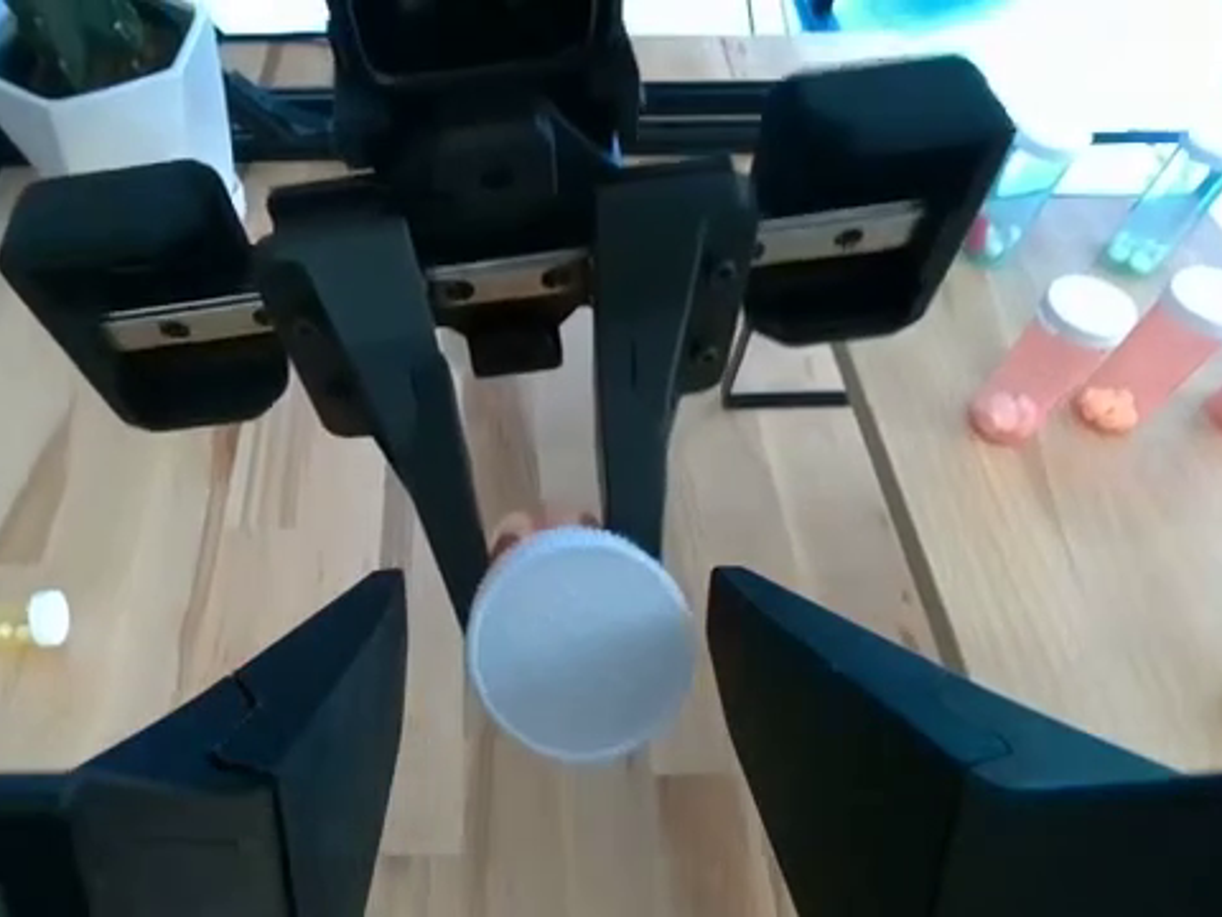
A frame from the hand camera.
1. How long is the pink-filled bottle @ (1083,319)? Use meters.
About 0.064 m.
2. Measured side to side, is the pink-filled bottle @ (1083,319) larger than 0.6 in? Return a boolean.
True
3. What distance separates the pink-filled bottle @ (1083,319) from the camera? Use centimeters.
About 25.9 cm.
